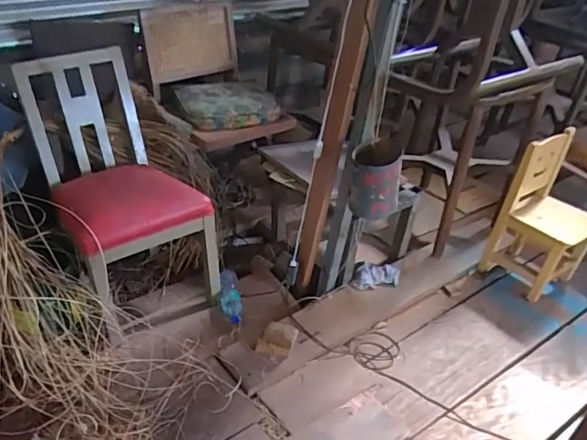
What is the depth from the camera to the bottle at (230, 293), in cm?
198.9
